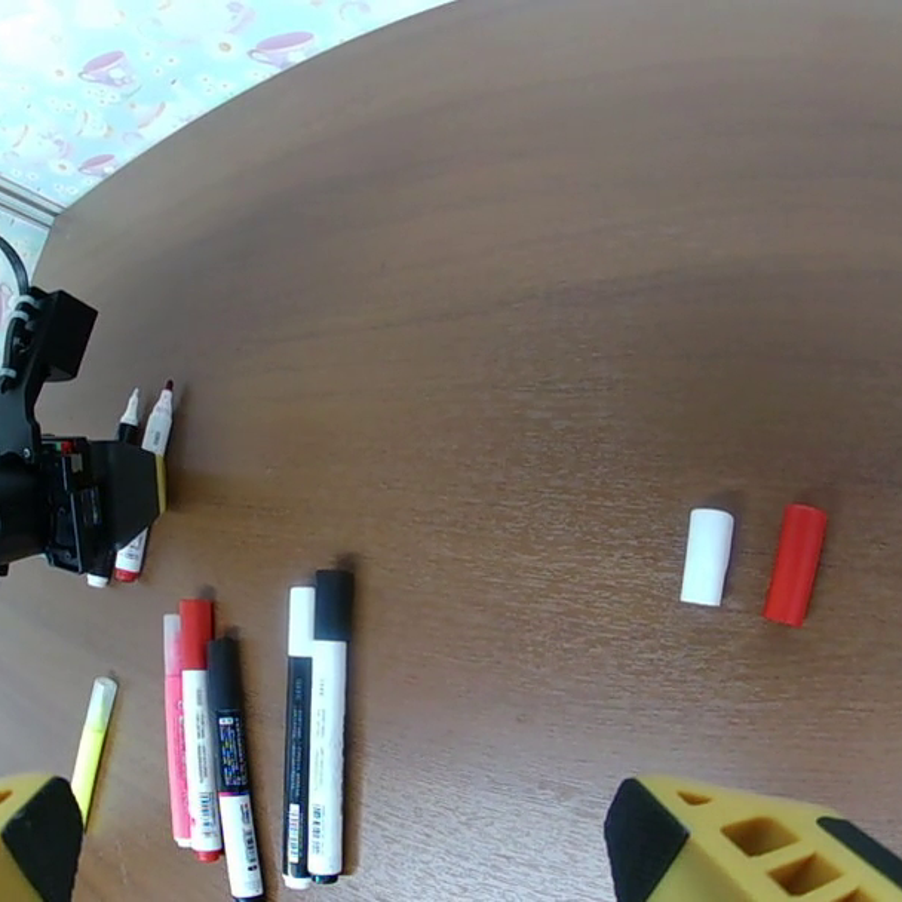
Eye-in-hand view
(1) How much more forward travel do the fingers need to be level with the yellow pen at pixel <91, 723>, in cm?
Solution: The forward distance from the fingertips along the approach axis to the yellow pen at pixel <91, 723> is 20.0 cm.
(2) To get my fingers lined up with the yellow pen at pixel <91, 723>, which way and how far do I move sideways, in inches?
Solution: Lining my fingers up with the yellow pen at pixel <91, 723> takes a sideways move of 7.1 in left.
